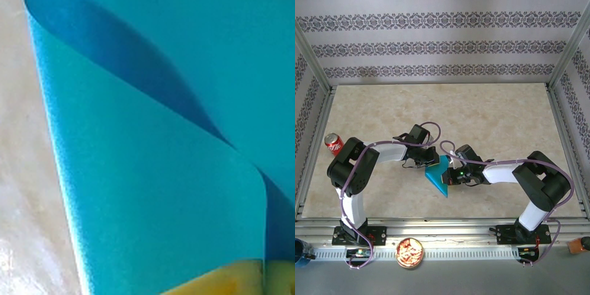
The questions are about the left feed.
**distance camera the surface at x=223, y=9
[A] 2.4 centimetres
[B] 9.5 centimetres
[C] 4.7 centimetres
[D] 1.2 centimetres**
B

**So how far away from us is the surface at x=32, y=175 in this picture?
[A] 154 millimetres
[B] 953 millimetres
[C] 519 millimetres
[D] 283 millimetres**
A

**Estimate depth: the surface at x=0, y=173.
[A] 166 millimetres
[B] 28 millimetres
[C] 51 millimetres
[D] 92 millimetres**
A

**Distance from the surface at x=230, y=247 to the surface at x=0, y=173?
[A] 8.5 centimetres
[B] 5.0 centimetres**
A

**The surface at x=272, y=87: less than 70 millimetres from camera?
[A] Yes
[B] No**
B

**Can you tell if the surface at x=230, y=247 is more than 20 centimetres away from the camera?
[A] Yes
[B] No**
B

